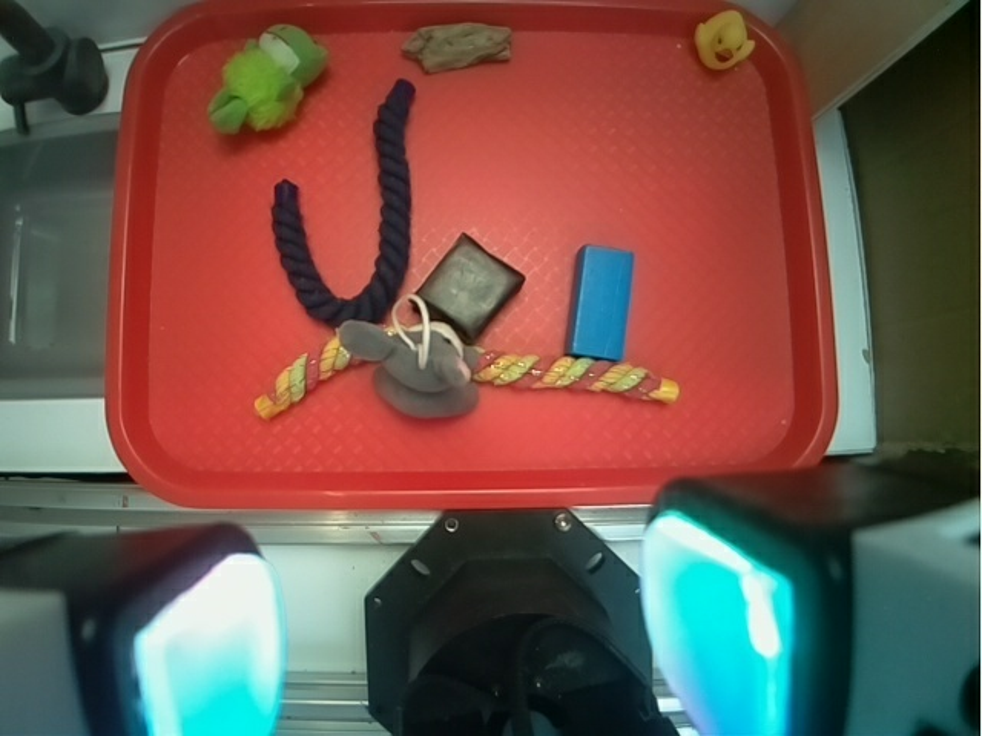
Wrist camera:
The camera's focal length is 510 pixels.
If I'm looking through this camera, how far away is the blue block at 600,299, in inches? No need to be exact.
11 in
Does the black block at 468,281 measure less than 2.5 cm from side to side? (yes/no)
No
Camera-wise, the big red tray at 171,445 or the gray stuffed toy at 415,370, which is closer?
The gray stuffed toy
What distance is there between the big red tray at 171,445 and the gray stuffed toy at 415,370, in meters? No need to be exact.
0.16 m
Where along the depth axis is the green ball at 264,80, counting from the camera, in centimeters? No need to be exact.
26 cm
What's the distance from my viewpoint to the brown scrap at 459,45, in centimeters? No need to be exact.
29 cm
